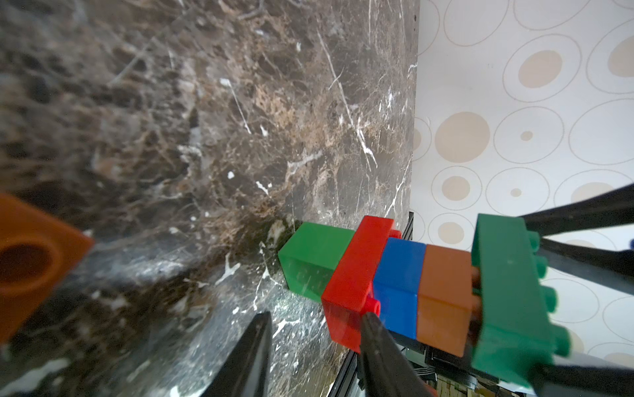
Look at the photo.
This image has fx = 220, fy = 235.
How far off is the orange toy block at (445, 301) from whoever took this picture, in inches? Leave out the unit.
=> 3.5
